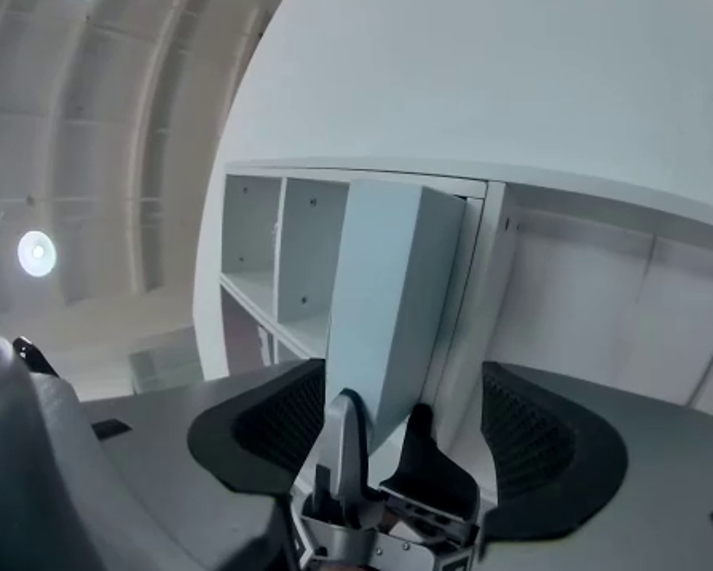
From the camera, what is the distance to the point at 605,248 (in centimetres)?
26.0

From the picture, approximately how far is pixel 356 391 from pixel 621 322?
1.433 feet

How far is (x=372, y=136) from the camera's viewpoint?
515 millimetres

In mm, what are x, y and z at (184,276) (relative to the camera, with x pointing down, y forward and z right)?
(-70, 4340, -3318)

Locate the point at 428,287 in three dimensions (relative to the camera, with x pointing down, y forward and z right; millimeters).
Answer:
(3, 182, 55)

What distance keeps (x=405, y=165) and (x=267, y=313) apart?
0.397 metres

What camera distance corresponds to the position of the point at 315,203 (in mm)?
426

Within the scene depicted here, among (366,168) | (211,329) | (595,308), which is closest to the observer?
(366,168)

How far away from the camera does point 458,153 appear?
1.270 feet

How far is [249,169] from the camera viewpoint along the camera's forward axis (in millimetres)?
454

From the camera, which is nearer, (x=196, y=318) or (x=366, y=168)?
(x=366, y=168)

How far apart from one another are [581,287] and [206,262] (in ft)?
6.725

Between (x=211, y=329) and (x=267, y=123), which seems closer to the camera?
(x=267, y=123)

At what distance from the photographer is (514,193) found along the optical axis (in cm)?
19.8

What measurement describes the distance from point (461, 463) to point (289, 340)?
524 mm

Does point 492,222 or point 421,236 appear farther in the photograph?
point 492,222

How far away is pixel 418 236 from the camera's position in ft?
0.483

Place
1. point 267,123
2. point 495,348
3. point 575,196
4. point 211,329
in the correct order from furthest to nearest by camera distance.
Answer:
point 211,329 > point 267,123 > point 495,348 > point 575,196

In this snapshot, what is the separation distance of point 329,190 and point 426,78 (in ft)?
1.089

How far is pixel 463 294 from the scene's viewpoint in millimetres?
208

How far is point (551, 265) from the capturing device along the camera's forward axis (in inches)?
13.00

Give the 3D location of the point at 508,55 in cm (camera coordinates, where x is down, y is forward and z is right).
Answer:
(-42.6, 26.4, 26.5)

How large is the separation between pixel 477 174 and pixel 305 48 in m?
0.966
